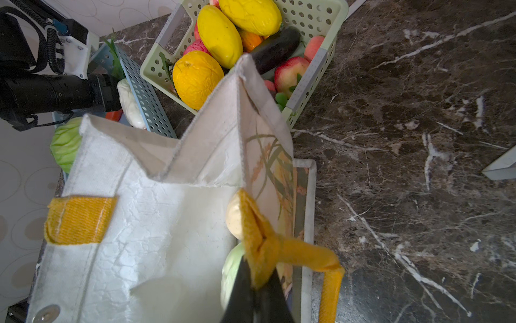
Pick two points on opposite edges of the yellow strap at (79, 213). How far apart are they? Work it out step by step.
Real span ≈ 4.0 cm
Endpoints: (79, 244), (80, 196)
Span in the image = √((80 − 79)² + (244 − 196)²) = 48 px
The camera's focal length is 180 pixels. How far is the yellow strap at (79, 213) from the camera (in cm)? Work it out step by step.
Distance from the camera = focal length × real span ÷ span in the image = 180 × 4.0 ÷ 48 = 15.0 cm
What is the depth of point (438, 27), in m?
0.259
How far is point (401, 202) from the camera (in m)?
0.234
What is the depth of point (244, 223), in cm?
7.6
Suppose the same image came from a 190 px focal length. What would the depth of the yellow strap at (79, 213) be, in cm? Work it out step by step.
Distance from the camera = focal length × real span ÷ span in the image = 190 × 4.0 ÷ 48 = 15.8 cm
